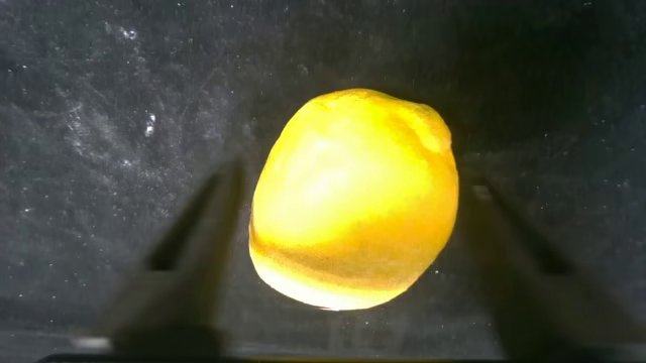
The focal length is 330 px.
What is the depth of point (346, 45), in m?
0.11
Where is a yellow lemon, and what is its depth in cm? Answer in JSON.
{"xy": [355, 207], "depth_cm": 8.5}
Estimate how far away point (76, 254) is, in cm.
19.0
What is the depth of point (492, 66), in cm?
10.6
